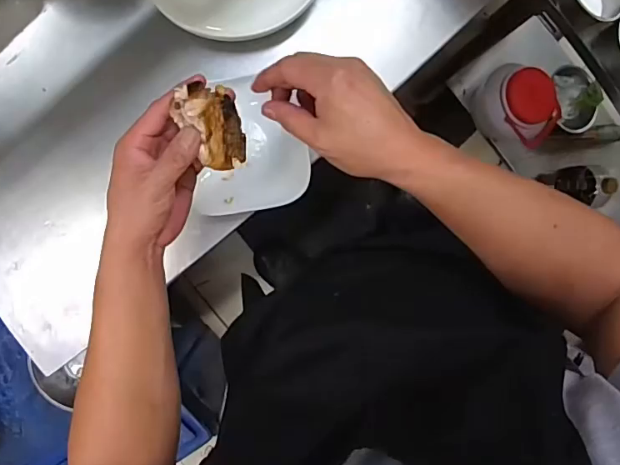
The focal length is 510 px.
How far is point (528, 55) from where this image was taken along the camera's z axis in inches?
49.54

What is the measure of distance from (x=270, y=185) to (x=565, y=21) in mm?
520

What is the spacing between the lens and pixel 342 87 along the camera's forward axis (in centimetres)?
35.1

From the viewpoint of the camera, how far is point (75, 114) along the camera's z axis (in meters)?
0.574

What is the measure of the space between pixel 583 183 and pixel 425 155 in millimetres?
903

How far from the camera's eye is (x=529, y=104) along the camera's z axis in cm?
103.9

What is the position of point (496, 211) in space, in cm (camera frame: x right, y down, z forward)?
(14.0, -1.1, 36.8)

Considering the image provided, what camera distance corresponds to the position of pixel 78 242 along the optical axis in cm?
59.0

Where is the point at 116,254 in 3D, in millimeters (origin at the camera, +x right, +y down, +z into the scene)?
(-156, 21, 397)

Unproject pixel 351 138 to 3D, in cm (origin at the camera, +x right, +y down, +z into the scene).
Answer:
(3.0, -6.6, 36.3)

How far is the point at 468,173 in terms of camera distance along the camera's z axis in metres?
0.373

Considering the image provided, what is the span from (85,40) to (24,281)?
326 mm

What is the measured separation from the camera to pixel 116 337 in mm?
396

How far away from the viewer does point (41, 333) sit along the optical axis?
1.951 feet

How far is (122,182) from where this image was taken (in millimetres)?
385
